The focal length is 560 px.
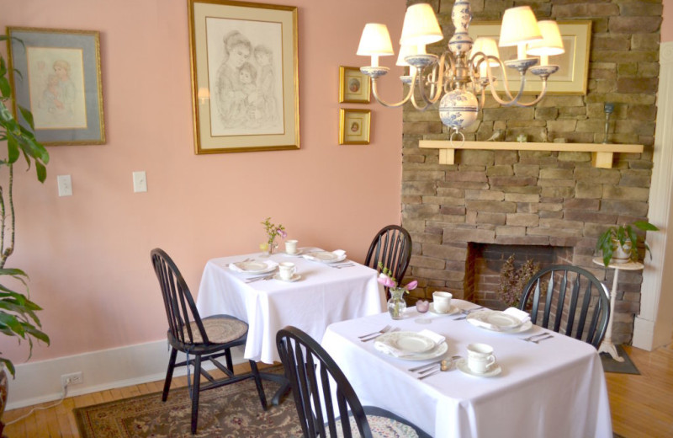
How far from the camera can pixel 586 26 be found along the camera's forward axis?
363 centimetres

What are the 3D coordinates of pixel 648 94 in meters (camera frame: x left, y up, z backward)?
(-2.03, 0.81, -3.64)

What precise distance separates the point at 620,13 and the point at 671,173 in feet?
3.57

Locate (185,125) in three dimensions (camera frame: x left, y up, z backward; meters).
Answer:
(0.89, 0.55, -3.29)

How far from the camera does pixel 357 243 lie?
407cm

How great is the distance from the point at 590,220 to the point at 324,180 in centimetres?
185

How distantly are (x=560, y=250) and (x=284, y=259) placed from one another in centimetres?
211

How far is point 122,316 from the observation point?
3.24m

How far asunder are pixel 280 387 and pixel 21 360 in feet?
4.57

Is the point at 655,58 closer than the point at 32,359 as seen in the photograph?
No

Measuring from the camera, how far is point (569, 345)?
6.78ft

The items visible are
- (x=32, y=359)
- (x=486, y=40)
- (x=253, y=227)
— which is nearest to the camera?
(x=486, y=40)

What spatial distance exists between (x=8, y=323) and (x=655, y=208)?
12.3ft

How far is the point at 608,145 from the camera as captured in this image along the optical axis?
11.8 feet

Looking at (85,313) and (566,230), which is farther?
(566,230)

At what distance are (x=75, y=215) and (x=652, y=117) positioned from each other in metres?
3.59

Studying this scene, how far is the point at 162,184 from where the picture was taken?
3.26 meters

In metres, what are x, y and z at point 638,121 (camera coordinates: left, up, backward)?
(-1.98, 0.64, -3.68)

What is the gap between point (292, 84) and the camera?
3.59 metres

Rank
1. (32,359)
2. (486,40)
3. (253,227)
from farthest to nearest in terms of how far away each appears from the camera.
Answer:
1. (253,227)
2. (32,359)
3. (486,40)

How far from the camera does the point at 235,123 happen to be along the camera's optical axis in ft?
11.3

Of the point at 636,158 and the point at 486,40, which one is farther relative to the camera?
the point at 636,158

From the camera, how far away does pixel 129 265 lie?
10.6 feet
